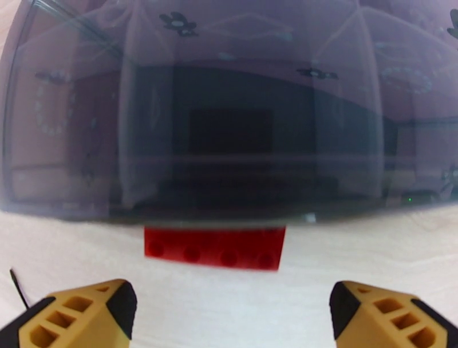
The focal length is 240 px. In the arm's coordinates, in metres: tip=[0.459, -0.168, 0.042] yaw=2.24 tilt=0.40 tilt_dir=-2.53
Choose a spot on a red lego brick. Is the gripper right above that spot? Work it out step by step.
Red lego brick: pixel (242, 249)
Where the gripper would land: (232, 263)
Error right in the image: about 0.004 m
Error up in the image: about 0.016 m
Image right, in the arm's axes = (cos(yaw), sin(yaw)) = (cos(2.24), sin(2.24)) = (-0.620, 0.784)
Image up, in the arm's axes = (-sin(yaw), cos(yaw)) = (-0.784, -0.620)
Move = error right * image right + error up * image up = 0.004 * (-0.620, 0.784) + 0.016 * (-0.784, -0.620) = (-0.015, -0.007) m
New position = tip + move = (0.459, -0.168) + (-0.015, -0.007) = (0.444, -0.175) m
Length of the move = sqrt((-0.015)^2 + (-0.007)^2) = 0.017 m
Lined up (within 0.02 m)? 0.017 < 0.02, so yes
